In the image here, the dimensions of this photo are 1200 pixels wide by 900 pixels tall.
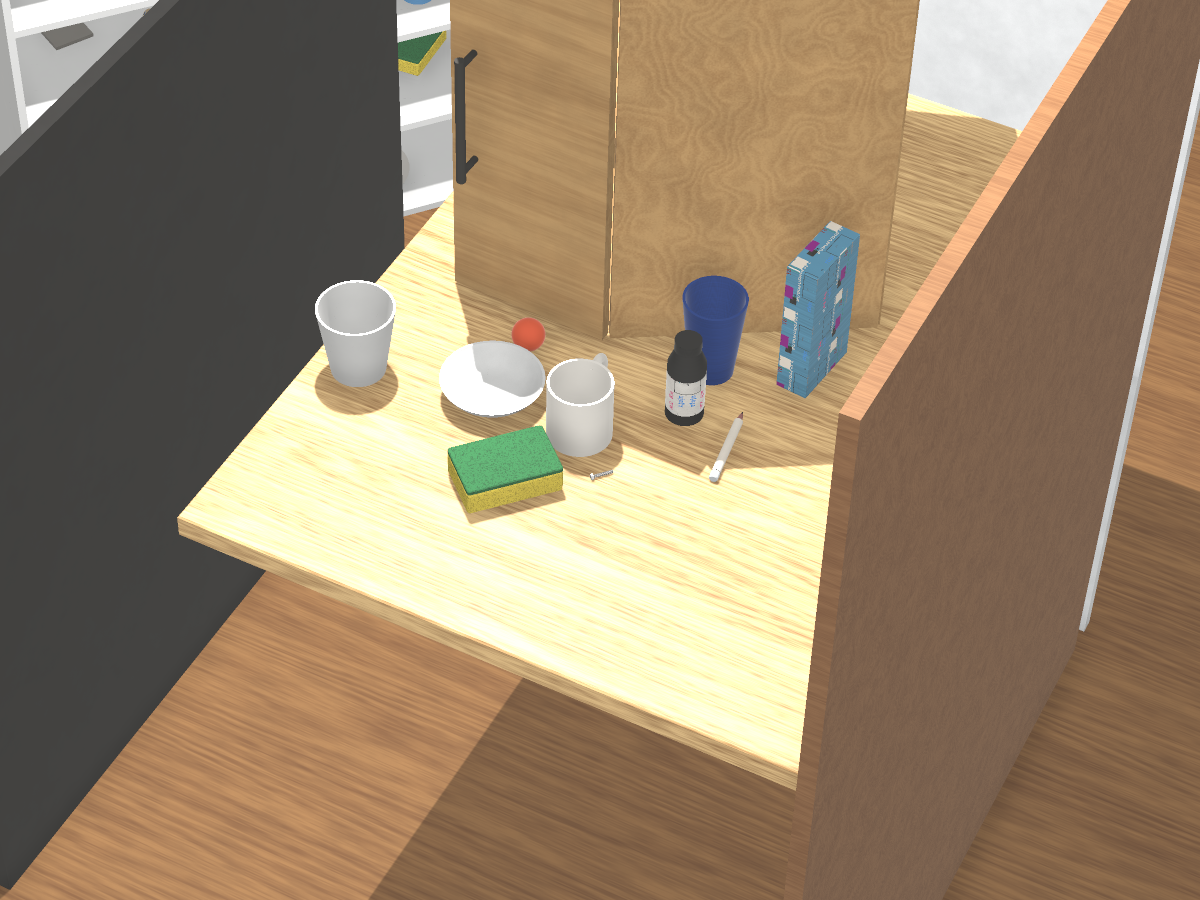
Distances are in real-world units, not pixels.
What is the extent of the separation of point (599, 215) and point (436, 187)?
1645 millimetres

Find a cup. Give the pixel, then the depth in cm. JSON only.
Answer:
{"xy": [716, 322], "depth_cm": 318.7}

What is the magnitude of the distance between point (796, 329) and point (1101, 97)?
0.43 metres

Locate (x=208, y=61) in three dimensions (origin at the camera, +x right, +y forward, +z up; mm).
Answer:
(-467, 3541, 463)

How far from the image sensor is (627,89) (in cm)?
306.3

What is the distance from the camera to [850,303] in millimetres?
3251

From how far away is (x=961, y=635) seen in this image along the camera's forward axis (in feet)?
10.88

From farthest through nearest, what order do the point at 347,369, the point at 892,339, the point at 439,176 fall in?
the point at 439,176 > the point at 347,369 > the point at 892,339

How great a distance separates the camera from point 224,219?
12.222ft

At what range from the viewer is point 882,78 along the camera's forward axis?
3.08 meters

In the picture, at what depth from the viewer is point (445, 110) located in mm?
4659

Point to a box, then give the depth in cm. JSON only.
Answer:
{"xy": [817, 309], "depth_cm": 317.0}

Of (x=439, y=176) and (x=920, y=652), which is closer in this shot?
(x=920, y=652)

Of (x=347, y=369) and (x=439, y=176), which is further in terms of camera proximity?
(x=439, y=176)

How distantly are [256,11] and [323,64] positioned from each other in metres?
0.23

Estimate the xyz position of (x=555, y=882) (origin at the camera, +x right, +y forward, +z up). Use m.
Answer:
(-0.058, 3.868, -0.563)

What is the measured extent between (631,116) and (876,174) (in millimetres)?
281

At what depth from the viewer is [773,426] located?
322.8cm

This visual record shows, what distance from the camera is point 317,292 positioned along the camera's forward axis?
13.313ft
